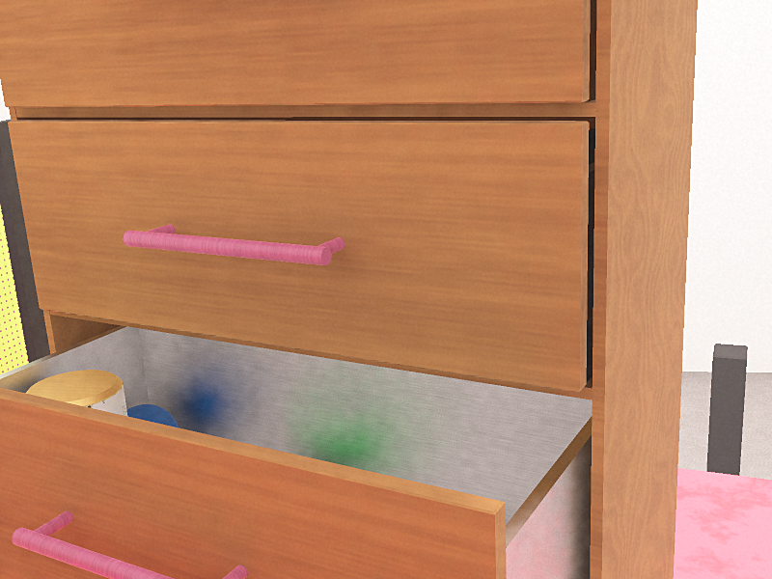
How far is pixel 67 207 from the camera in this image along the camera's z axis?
67.0 cm

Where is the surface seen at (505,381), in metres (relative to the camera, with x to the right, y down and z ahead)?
(0.072, 0.055, 0.535)

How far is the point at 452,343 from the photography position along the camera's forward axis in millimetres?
532

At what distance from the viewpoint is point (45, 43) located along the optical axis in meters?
0.63

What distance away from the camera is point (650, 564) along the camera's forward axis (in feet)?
2.17

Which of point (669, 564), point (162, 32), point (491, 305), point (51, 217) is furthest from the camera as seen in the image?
point (669, 564)

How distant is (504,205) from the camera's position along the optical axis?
491mm

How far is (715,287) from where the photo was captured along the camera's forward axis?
342.3cm

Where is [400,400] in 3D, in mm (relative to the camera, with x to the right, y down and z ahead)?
(11, 85, 678)

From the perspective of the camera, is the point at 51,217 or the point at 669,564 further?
the point at 669,564

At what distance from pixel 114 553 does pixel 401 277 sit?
0.25 m

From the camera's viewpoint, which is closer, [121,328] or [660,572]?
[660,572]

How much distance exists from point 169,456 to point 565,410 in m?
0.27

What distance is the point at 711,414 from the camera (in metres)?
2.26

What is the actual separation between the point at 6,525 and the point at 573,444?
1.263 feet

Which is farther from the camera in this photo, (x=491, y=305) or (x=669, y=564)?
(x=669, y=564)

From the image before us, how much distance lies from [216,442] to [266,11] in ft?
0.84

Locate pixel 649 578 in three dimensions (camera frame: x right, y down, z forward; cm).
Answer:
(19.7, 21.6, 66.4)

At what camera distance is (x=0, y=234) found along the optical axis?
1.30 meters

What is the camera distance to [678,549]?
918mm

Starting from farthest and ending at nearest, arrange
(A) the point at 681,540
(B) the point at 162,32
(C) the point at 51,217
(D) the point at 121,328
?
1. (A) the point at 681,540
2. (D) the point at 121,328
3. (C) the point at 51,217
4. (B) the point at 162,32

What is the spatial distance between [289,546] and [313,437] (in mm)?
260

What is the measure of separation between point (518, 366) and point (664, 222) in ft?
0.53
